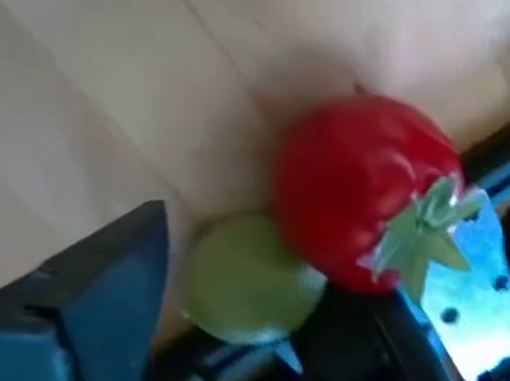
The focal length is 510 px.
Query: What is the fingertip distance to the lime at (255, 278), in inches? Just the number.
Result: 4.1
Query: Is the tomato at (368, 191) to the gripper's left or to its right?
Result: right
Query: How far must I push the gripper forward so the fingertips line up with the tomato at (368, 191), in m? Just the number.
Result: 0.057
